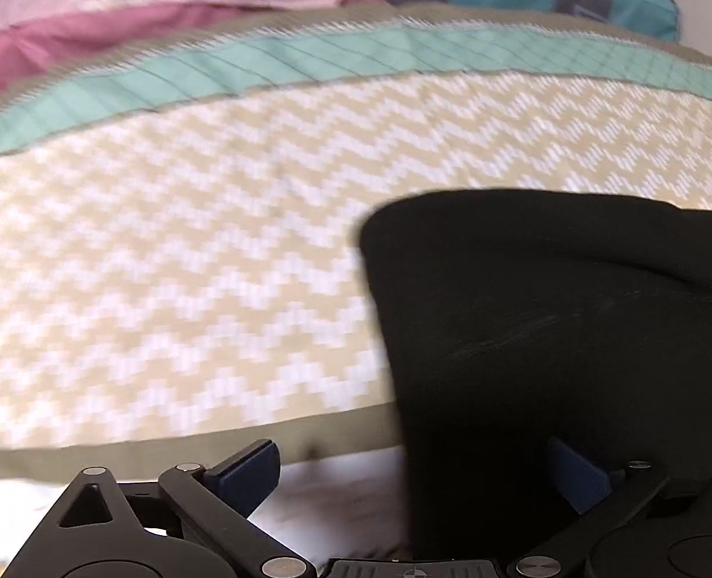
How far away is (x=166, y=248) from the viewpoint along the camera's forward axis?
272mm

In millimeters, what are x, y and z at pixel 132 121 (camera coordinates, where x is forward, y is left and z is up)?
(346, 213, 162)

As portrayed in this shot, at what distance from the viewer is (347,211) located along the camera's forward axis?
0.923 ft

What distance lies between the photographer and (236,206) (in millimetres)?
289

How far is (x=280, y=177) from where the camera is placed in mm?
303

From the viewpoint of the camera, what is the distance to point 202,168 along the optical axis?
0.314 meters

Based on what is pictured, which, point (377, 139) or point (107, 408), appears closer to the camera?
point (107, 408)

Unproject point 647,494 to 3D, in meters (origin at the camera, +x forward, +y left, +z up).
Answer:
(0.070, -0.063, -0.044)

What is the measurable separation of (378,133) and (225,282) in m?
0.171

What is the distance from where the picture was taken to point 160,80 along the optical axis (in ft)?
1.204

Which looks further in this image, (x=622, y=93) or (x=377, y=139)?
(x=622, y=93)

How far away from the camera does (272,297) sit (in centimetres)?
24.6

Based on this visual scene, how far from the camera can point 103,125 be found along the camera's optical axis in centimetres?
34.2

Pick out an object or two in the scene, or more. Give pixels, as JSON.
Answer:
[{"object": "black pants", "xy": [579, 316]}, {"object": "teal band", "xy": [279, 59]}]

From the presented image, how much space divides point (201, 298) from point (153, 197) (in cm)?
11.2

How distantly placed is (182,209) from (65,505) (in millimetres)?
250

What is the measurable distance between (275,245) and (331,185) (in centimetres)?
6.2

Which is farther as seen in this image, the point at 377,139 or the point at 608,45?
the point at 608,45
